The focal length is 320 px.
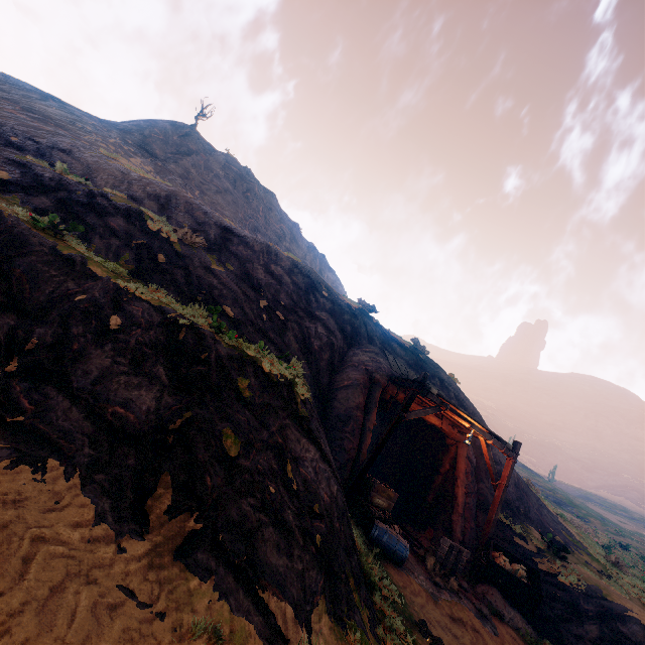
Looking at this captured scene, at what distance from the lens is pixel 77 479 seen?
352 cm

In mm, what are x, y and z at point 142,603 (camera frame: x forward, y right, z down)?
(2770, -1545, 2410)

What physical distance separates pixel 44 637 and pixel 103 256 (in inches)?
312

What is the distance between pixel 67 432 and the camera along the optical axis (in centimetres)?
393

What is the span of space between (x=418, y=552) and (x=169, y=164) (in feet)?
111

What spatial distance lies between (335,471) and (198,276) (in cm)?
735

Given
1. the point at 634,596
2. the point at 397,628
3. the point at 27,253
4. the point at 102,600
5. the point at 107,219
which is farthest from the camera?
the point at 634,596

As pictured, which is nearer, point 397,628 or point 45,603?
point 45,603

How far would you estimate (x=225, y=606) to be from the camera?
123 inches

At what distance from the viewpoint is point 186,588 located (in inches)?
121

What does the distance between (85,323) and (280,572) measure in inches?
191

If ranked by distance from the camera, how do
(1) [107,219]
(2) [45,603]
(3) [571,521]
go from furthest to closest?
(3) [571,521]
(1) [107,219]
(2) [45,603]

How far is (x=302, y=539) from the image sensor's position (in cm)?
427

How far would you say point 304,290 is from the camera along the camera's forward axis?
48.4ft

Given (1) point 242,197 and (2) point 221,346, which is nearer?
(2) point 221,346

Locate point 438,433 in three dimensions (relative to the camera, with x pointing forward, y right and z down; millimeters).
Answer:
(14867, 5366, 5134)

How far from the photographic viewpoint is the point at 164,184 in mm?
16156

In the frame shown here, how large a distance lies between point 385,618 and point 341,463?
478 cm

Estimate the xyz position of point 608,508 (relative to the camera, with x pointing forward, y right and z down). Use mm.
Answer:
(55875, 49502, 32215)

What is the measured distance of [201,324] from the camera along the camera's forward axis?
22.1 ft

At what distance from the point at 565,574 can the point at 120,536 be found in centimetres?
1416

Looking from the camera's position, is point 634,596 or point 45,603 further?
point 634,596

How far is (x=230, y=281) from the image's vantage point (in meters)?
11.5
